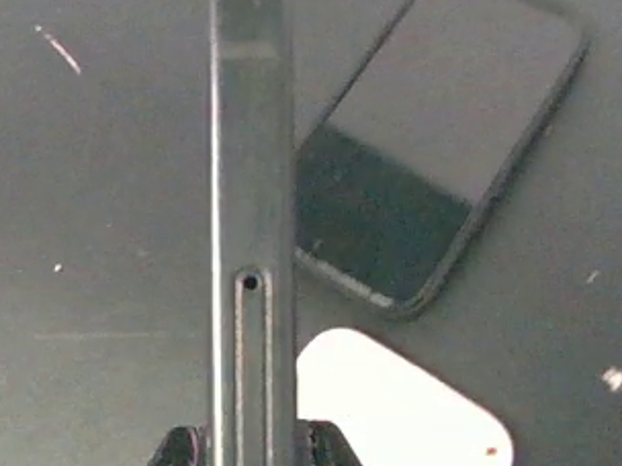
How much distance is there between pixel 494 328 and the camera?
0.292m

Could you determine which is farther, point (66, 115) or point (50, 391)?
point (66, 115)

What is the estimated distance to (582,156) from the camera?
1.038 feet

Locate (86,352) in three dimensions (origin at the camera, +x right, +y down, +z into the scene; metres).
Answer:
(-0.086, 0.046, 0.304)

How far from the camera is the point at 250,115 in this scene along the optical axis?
0.079 m

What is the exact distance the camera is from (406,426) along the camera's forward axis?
0.277 metres

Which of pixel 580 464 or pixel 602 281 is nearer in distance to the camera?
pixel 580 464

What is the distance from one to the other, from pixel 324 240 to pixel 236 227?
8.76 inches

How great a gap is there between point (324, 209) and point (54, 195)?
0.391ft

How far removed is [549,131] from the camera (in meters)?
0.322

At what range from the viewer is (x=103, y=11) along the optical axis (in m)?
0.378

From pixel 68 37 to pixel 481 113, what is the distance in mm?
197

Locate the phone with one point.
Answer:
[387,187]

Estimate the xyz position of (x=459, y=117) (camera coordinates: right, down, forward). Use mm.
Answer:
(57, -45, 318)

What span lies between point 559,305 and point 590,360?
0.069 feet

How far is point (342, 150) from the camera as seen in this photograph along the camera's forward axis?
0.316 meters

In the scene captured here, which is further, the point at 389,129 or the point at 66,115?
the point at 66,115

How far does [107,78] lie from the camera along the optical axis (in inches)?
14.15
